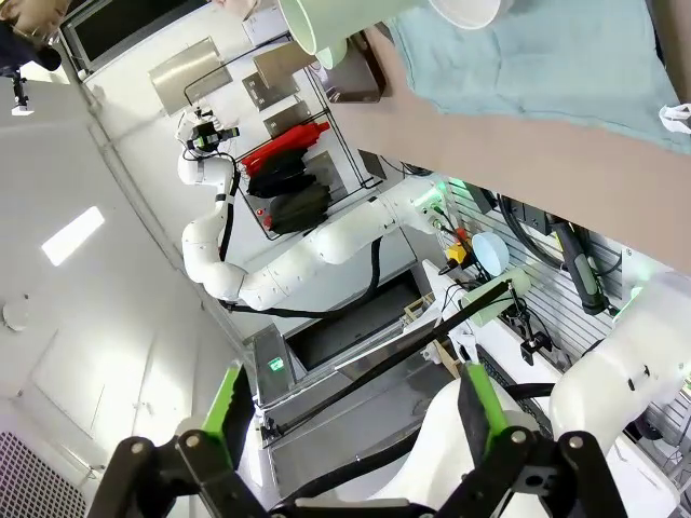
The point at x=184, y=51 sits 3.475 m from the camera.
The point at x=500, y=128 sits 0.432 m from the camera.
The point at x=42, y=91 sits 2.488 m from the camera.
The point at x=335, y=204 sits 4.738 m from the camera.
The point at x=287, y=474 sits 4.079 m from the camera.
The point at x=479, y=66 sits 0.369 m from the camera.
